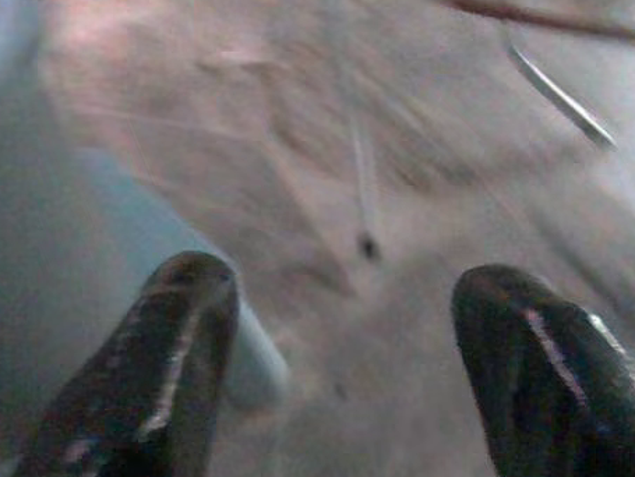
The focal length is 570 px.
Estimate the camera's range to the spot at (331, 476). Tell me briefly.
It's about 0.730 m away.
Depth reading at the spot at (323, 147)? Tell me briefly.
About 1.061 m.
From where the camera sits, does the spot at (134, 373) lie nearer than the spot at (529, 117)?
yes
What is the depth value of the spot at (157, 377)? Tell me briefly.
It's roughly 0.062 m from the lens.
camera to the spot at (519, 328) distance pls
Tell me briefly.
0.075 m from the camera.
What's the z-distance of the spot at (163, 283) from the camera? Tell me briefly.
Maybe 0.083 m.
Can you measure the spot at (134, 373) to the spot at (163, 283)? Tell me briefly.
I get 0.022 m.
